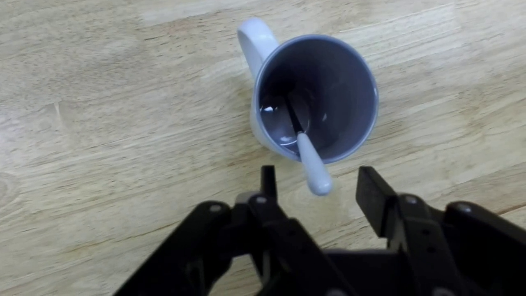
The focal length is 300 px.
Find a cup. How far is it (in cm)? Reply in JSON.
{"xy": [314, 63], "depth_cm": 23.2}
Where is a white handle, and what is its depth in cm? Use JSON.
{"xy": [258, 41], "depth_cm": 21.3}
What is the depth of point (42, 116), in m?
0.29
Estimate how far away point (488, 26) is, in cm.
35.3
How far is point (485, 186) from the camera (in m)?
0.35
